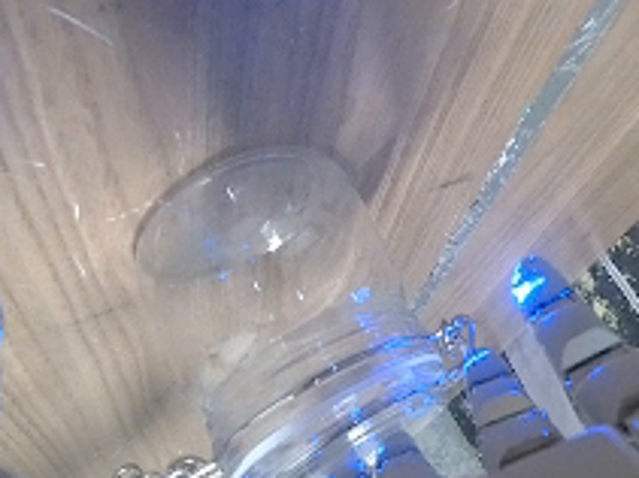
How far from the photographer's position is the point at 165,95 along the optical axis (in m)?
0.178

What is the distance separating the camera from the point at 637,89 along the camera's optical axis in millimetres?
323

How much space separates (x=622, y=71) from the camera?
29.9 cm

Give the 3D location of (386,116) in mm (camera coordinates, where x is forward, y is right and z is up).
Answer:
(235, 24, 38)

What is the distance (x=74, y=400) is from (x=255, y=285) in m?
0.145

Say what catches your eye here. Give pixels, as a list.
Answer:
- jar (295, 367)

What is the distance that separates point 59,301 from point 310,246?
0.088 metres

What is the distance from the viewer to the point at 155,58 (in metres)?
0.167

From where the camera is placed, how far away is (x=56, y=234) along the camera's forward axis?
20.4 cm

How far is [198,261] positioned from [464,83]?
0.358 ft

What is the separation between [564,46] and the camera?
0.254 metres

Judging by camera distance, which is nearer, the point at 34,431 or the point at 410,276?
the point at 34,431

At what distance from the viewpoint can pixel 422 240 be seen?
353mm

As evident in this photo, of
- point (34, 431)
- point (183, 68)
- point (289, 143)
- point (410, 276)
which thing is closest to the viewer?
point (183, 68)

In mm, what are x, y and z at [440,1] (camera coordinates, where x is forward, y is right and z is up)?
(198, 36, 62)

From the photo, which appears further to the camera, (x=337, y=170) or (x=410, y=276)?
(x=410, y=276)

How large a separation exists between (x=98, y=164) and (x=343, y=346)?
0.255 feet

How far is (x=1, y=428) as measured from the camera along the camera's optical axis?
0.971ft
